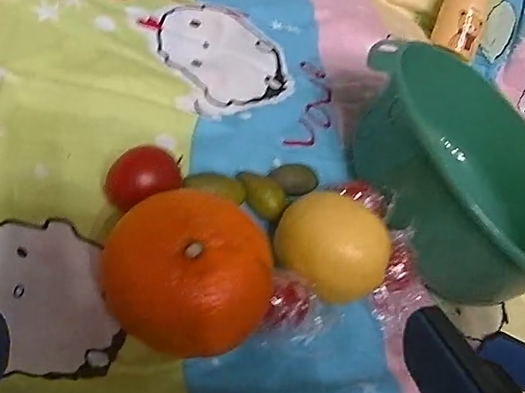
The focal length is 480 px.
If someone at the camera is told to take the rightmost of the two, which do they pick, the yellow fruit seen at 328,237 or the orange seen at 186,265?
the yellow fruit

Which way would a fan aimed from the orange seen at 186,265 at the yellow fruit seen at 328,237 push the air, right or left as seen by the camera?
right

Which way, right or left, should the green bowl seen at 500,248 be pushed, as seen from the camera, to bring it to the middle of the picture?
left

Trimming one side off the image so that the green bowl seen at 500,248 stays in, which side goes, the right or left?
left

